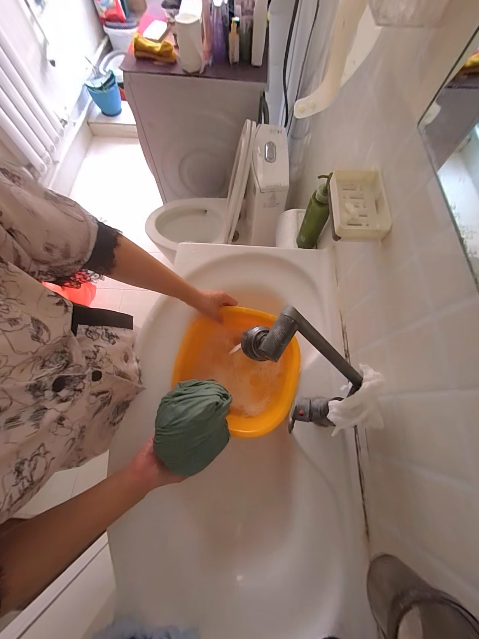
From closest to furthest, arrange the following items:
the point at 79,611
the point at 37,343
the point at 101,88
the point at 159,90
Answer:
the point at 37,343
the point at 79,611
the point at 159,90
the point at 101,88

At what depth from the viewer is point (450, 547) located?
0.253m

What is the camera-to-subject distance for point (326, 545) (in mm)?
489

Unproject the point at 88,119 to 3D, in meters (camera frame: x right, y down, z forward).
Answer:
(-1.303, -1.718, 1.997)

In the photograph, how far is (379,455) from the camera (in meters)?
0.384

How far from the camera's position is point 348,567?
1.487 feet

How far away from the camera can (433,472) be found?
278 mm

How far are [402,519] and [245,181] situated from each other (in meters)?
1.194

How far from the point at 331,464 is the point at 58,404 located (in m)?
0.617

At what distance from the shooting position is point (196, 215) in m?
1.376

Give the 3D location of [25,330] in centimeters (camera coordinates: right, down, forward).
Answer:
(-21.1, 1.1, 22.9)

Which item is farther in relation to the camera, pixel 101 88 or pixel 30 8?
pixel 101 88

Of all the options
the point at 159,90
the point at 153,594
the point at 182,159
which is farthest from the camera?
the point at 182,159

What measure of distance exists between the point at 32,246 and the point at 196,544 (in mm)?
611

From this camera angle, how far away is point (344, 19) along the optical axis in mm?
337

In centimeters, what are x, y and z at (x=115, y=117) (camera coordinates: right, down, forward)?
(-109.5, -178.5, 205.2)

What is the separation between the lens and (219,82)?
981 mm

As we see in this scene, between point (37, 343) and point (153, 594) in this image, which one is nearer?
point (37, 343)

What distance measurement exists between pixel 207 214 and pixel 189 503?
132.9 cm

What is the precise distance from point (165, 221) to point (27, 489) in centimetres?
141.4

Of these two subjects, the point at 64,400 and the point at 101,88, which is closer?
the point at 64,400

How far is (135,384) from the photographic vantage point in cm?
46.2

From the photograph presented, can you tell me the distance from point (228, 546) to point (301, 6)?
186.4cm
